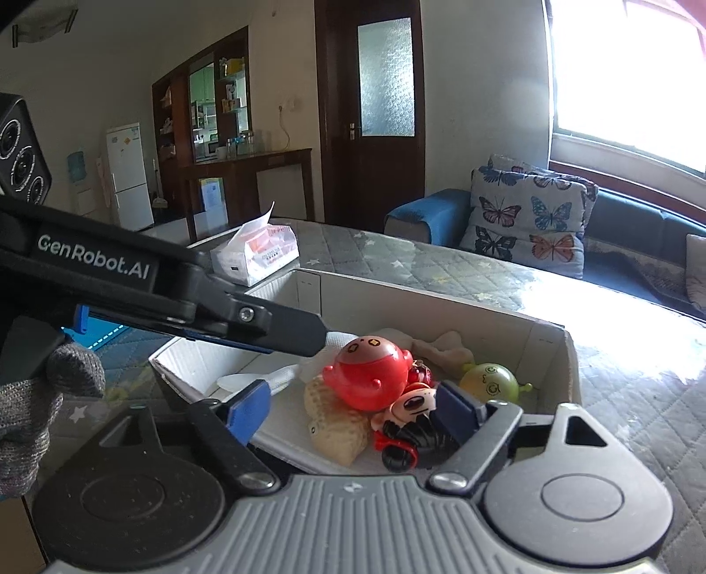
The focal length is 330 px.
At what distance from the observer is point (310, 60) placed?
201.8 centimetres

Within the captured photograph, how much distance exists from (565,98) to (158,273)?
2.792 metres

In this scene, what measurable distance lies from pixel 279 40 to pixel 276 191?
140.2 cm

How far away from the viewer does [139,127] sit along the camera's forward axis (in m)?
3.102

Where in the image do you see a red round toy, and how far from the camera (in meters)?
[368,378], 0.193 meters

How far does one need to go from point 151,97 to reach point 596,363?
5.346m

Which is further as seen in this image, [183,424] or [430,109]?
[430,109]

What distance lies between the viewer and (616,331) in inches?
13.07

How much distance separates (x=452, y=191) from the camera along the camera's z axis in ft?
5.558

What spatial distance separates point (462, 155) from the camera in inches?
70.46

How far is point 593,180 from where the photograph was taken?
5.145 feet

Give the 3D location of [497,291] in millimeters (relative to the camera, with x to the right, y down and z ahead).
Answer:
(208, -19, 438)

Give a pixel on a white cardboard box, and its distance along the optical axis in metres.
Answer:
(551,349), 0.243 metres

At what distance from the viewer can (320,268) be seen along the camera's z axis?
1.700ft

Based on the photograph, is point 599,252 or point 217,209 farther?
point 217,209

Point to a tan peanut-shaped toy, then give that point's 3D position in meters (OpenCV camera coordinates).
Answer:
[335, 425], at (-0.011, 0.079, 0.205)

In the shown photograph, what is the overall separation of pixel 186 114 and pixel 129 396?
4.646 meters

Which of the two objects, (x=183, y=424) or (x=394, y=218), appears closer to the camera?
(x=183, y=424)

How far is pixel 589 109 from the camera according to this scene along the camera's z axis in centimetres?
163.6

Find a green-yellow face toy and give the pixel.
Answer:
(487, 379)

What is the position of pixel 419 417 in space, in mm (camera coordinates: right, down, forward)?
(39, 67, 183)

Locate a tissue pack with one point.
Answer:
(256,251)
